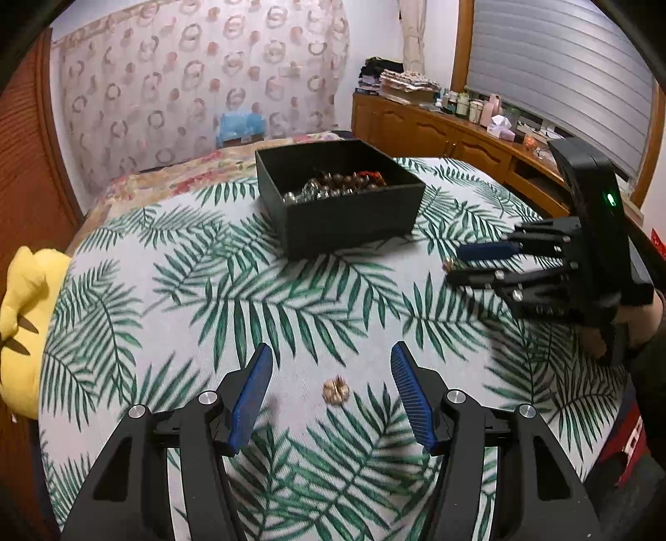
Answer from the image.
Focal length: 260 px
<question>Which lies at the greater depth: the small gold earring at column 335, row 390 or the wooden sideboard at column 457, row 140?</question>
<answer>The wooden sideboard</answer>
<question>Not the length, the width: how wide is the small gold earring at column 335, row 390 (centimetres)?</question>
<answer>Roughly 1.6 cm</answer>
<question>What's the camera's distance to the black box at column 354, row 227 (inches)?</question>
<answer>Roughly 8.2 in</answer>
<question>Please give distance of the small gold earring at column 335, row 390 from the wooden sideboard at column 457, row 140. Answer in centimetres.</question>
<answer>Roughly 151.5 cm</answer>
